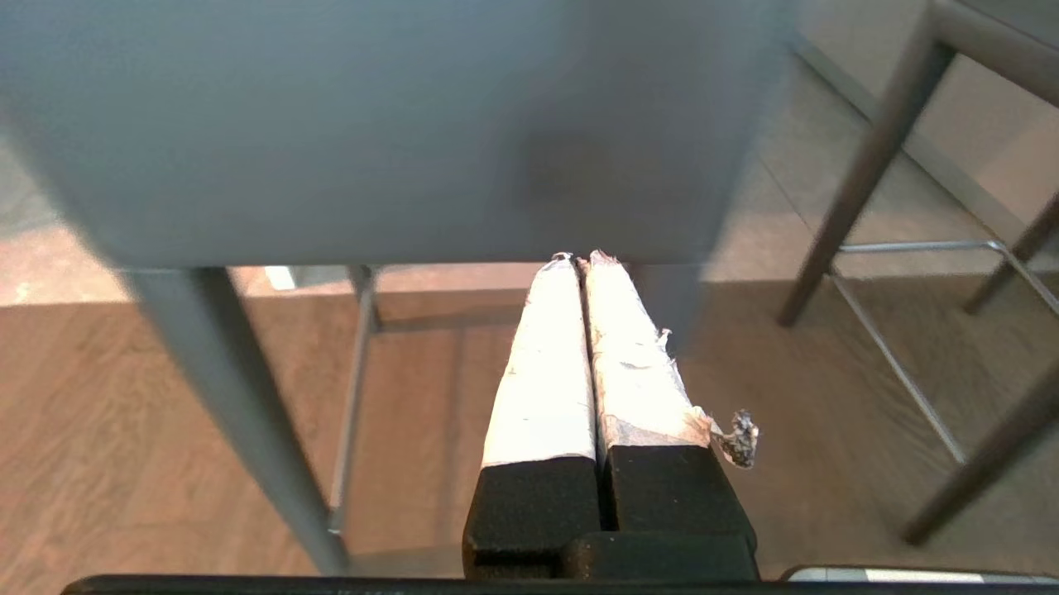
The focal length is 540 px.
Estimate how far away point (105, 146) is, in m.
0.258
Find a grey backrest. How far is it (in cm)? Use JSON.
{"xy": [366, 130], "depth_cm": 25.6}
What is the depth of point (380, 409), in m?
0.880
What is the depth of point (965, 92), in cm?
122.9
